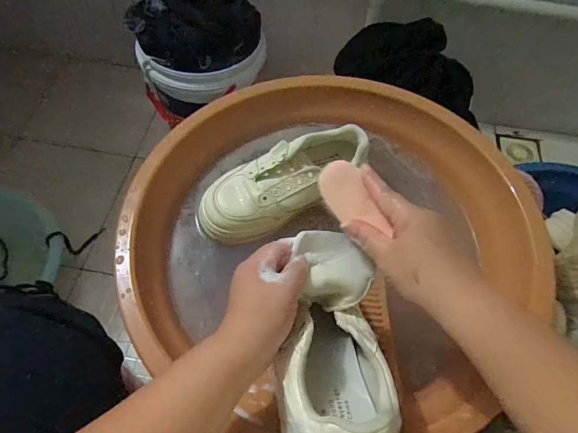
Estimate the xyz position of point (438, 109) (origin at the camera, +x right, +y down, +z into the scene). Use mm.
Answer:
(212, -153, 560)

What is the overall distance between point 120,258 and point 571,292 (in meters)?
0.615

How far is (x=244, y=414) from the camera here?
369mm

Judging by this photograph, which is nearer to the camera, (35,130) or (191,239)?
(191,239)

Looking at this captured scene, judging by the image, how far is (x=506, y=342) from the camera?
0.839 feet

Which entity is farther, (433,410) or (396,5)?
(396,5)

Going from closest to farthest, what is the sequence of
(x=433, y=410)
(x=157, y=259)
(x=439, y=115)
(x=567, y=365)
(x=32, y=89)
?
(x=567, y=365) → (x=433, y=410) → (x=157, y=259) → (x=439, y=115) → (x=32, y=89)

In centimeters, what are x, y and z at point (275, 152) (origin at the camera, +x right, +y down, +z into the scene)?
(-1.8, -8.4, 52.1)

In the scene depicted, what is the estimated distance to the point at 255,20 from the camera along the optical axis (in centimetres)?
80.1

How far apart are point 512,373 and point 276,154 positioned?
359 mm

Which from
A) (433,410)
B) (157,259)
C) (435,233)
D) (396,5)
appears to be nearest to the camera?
(435,233)

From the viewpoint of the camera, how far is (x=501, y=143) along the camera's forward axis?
41.99 inches

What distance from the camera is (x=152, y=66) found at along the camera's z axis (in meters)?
0.770

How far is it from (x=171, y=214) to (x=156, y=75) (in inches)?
15.61

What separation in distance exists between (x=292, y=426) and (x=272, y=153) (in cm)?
33.2

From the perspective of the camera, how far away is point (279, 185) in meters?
0.502

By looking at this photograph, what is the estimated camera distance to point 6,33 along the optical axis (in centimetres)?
88.8

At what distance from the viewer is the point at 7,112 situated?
3.054ft

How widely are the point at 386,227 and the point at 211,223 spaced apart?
0.791 ft

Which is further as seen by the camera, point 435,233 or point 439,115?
point 439,115

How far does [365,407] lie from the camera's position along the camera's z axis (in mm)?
332

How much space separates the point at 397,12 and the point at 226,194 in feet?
1.929

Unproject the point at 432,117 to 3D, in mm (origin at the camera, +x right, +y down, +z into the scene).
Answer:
(205, -142, 563)
